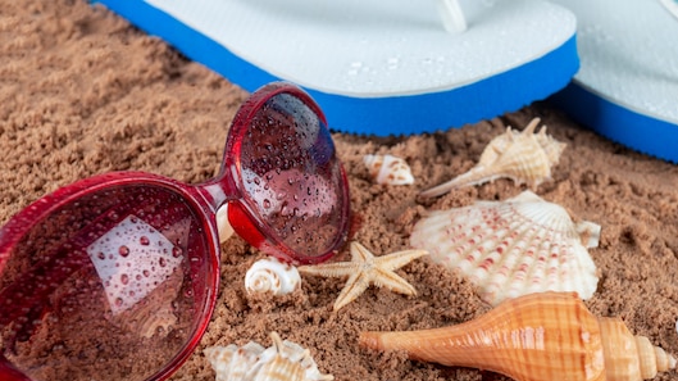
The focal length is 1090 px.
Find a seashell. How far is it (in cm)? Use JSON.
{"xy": [541, 349], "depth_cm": 31.5}
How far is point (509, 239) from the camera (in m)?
0.383
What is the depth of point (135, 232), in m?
0.311
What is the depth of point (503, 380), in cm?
33.5
